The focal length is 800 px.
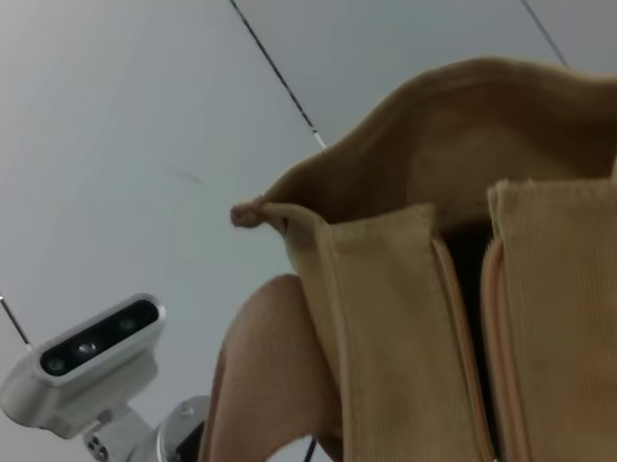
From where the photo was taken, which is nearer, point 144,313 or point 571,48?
point 144,313

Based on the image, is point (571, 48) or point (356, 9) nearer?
point (571, 48)

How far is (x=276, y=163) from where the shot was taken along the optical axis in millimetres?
933

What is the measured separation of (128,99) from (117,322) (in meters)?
0.523

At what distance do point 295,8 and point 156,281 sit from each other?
1.088 feet

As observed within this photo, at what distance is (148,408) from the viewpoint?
814mm

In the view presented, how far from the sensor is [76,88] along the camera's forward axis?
878 millimetres

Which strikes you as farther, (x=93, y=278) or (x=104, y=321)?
(x=93, y=278)

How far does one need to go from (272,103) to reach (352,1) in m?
0.188

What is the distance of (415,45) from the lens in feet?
2.504

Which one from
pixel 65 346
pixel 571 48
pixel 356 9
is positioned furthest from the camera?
pixel 356 9

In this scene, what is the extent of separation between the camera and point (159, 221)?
2.846 ft

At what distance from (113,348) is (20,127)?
50.8 cm

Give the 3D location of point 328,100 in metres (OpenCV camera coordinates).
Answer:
(0.023, -0.148, 0.907)

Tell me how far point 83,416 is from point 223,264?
1.543 feet

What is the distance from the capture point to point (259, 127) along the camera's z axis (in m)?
0.937

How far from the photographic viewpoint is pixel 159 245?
86.0cm

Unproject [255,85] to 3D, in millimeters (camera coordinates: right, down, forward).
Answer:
(-63, -172, 950)

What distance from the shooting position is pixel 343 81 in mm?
874

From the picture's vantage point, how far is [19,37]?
873mm

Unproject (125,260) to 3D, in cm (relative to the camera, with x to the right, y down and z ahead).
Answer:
(-18.9, 3.0, 84.5)

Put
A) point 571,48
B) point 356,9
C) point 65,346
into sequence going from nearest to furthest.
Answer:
point 65,346 < point 571,48 < point 356,9

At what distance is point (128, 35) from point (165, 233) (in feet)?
0.773
